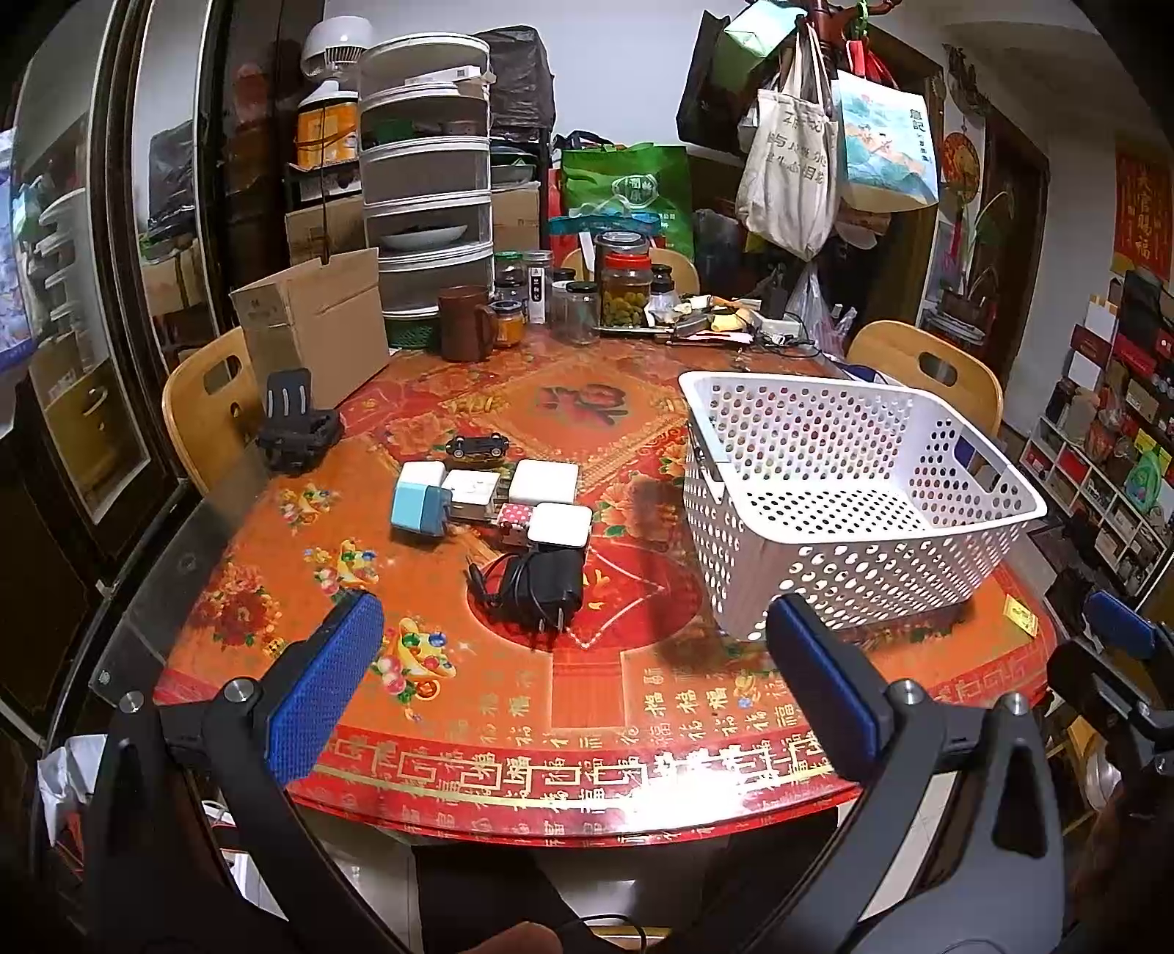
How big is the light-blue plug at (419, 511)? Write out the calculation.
True size ≈ 4.2 cm
Edges: (416, 533), (424, 485)
Size in the image = √((424 − 416)² + (533 − 485)²) = 49 px
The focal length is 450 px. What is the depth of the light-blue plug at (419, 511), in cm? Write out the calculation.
Distance = focal length × true size ÷ size in the image = 450 × 4.2 ÷ 49 = 38.6 cm
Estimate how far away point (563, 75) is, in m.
1.139
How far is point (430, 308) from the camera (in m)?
0.757
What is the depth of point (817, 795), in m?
0.196
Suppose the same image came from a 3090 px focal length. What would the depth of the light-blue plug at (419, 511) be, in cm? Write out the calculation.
Distance = focal length × true size ÷ size in the image = 3090 × 4.2 ÷ 49 = 264.9 cm
